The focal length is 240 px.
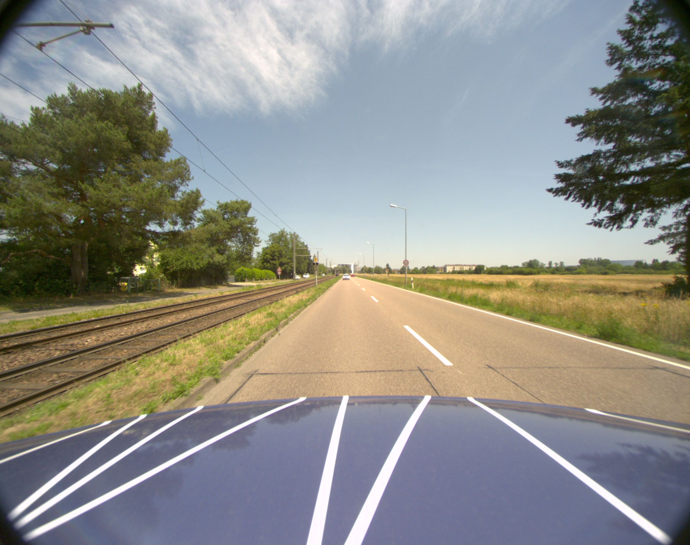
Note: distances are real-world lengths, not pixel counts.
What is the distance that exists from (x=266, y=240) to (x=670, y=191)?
3092 inches

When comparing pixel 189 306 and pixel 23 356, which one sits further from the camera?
pixel 189 306

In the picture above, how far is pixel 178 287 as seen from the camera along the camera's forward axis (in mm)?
27755

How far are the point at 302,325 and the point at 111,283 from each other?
22.1 m

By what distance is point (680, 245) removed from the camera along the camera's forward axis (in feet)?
46.5

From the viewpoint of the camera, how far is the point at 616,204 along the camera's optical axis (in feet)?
50.9

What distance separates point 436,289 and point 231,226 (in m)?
27.5

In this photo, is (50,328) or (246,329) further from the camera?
(50,328)

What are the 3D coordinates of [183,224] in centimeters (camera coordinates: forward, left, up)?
(1810, 1220, 382)

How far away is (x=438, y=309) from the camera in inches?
420

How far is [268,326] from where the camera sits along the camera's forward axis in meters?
7.14

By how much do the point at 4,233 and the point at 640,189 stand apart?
3663cm

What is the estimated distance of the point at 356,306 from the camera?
11.6m

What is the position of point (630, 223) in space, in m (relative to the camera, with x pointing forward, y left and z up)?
(16.92, -19.84, 3.58)

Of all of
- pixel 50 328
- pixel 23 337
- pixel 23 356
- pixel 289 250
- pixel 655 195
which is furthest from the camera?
pixel 289 250

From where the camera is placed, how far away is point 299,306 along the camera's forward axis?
1149cm

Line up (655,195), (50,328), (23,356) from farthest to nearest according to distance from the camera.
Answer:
(655,195)
(50,328)
(23,356)

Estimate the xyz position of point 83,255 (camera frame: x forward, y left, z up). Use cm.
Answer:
(1715, 1858, 142)

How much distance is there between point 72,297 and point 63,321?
10.8 metres

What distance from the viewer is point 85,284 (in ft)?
57.1

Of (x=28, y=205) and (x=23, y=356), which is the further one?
(x=28, y=205)

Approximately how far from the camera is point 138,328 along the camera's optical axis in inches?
343

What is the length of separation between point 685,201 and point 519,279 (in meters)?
15.3
